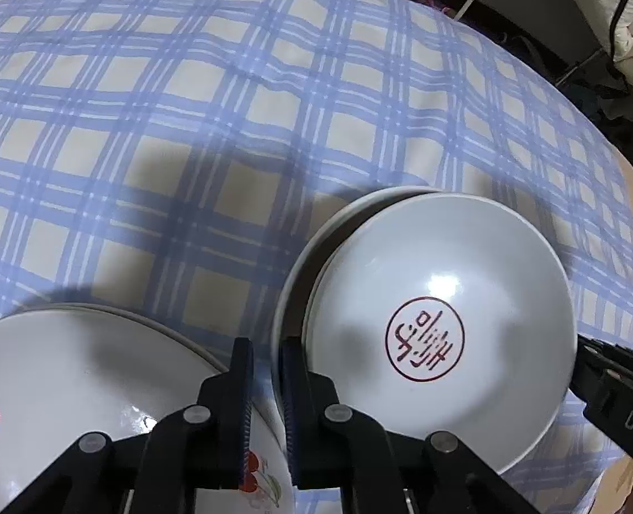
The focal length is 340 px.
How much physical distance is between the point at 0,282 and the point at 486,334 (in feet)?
0.852

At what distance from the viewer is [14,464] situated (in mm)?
102

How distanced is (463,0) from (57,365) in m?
1.411

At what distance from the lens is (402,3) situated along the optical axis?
247 mm

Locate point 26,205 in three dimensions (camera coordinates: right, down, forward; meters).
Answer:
(-0.158, -0.030, 0.135)

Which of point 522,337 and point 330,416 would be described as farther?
point 522,337

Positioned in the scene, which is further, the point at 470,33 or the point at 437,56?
the point at 470,33

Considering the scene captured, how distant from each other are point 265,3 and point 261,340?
0.776 ft

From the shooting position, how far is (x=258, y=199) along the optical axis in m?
0.171

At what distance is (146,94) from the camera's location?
16.4 cm

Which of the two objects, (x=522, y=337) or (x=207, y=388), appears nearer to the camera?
(x=207, y=388)

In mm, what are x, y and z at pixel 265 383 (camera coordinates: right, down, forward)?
(-23, 61, 155)

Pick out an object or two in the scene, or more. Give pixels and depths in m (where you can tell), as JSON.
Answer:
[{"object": "seal-marked bowl", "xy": [434, 321], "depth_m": 0.154}, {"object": "desk", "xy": [163, 122], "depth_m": 0.163}, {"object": "plain white bowl", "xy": [302, 261]}]

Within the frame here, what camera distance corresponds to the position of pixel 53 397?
0.115 m

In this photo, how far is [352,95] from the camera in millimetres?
204

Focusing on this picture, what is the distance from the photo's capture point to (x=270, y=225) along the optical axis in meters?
0.170

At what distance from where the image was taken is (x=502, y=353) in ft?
0.494

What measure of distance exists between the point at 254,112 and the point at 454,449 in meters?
0.184
